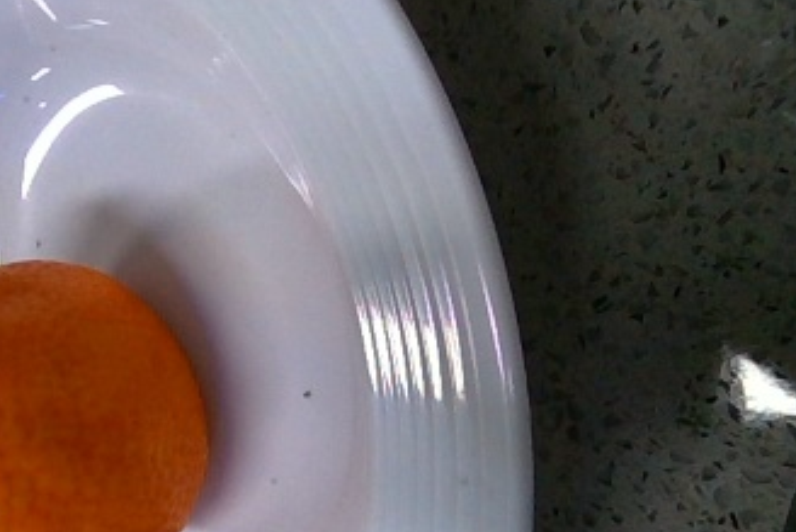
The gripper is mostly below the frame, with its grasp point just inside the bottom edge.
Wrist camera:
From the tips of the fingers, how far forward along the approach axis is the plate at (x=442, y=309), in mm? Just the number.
34
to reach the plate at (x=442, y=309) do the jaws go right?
Yes.
